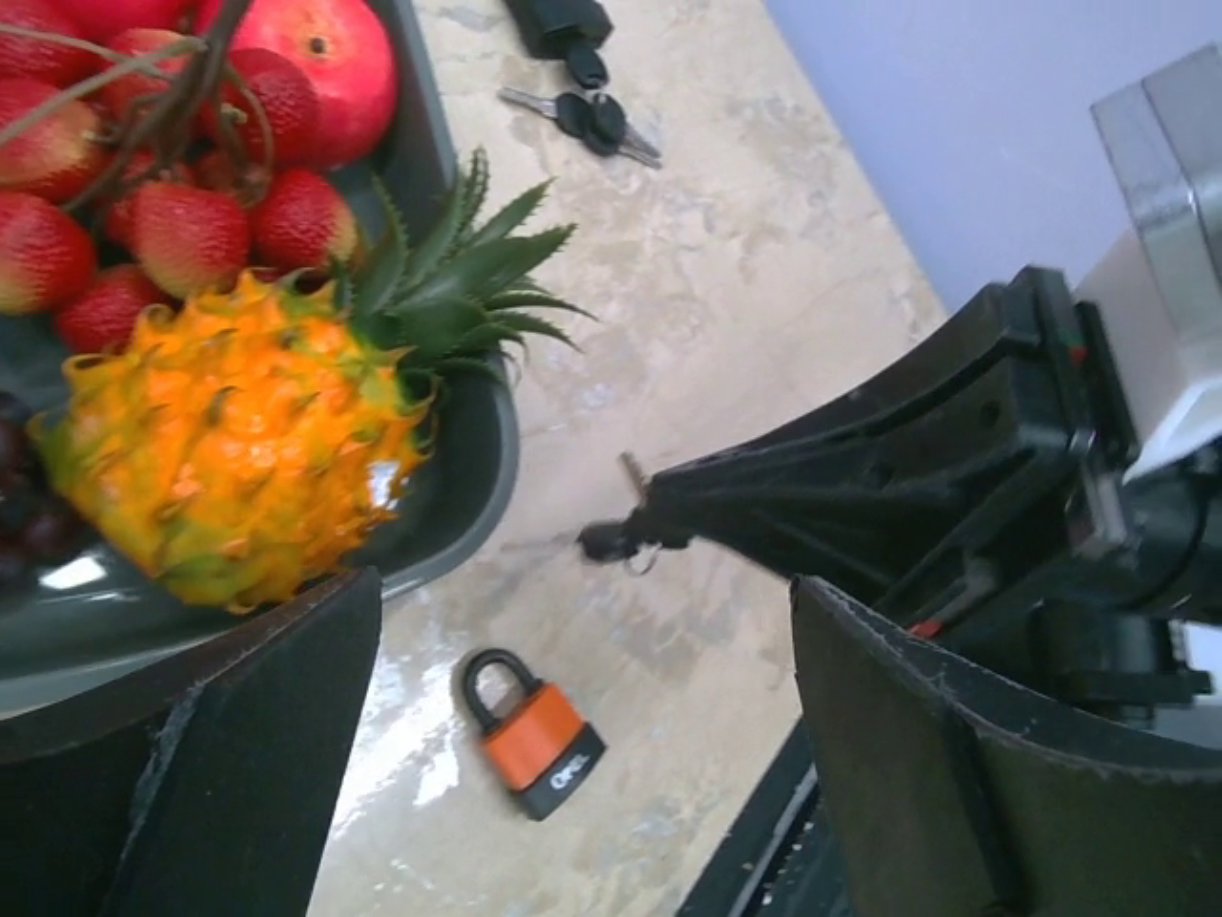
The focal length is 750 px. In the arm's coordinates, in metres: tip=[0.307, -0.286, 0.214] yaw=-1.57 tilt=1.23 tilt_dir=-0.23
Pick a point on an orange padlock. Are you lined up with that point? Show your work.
Orange padlock: at (535, 736)
Spot straight below the gripper: (342, 650)
Gap right in the image ~ 0.082 m
Gap up in the image ~ -0.034 m
Image right, in the arm's axes = (cos(yaw), sin(yaw)) = (cos(-1.57), sin(-1.57)) = (0.001, -1.000)
Image up, in the arm's axes = (-sin(yaw), cos(yaw)) = (1.000, 0.001)
Move = gap right * image right + gap up * image up = 0.082 * (0.001, -1.000) + (-0.034) * (1.000, 0.001) = (-0.034, -0.082) m
New position = tip + move = (0.307, -0.286) + (-0.034, -0.082) = (0.273, -0.368) m
Distance to move = sqrt((-0.034)**2 + (-0.082)**2) = 0.089 m
Lined up (within 0.02 m)? 0.089 >= 0.02, so no
